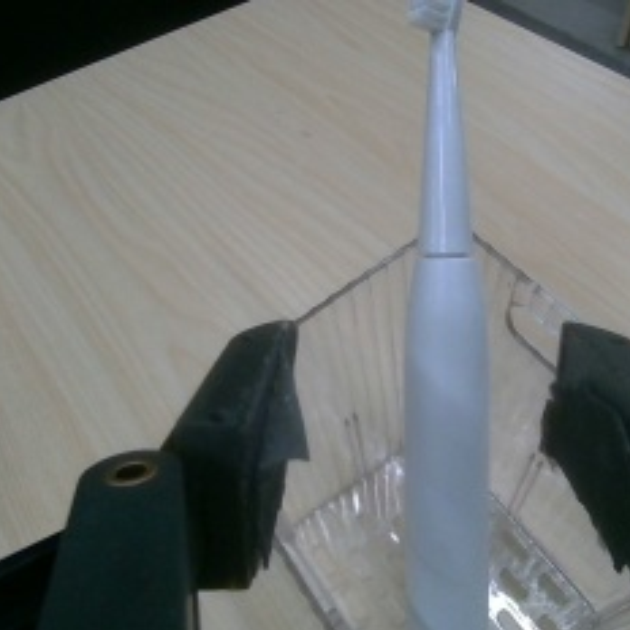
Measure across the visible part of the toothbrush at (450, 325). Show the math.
Physical span ≈ 2.0 cm
Edges: (408, 325), (484, 325)
Span in pixels = 484 - 408 = 76 px
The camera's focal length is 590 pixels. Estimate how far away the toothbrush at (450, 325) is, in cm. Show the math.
Distance = focal length · physical span / span in pixels = 590 · 2.0 / 76 = 15.5 cm
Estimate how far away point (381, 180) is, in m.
0.359
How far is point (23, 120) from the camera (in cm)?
41.5
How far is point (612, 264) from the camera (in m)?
0.310
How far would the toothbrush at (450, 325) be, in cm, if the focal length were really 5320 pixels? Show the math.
Distance = focal length · physical span / span in pixels = 5320 · 2.0 / 76 = 140.0 cm
